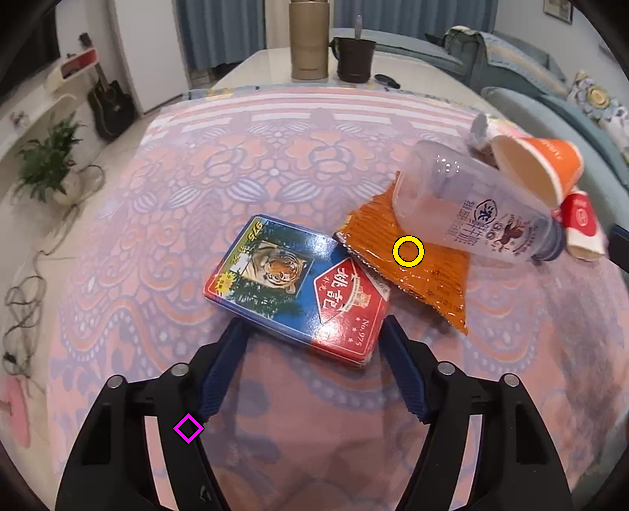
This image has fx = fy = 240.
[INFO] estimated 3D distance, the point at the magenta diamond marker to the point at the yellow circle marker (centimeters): 13
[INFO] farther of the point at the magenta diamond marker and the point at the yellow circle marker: point at the yellow circle marker
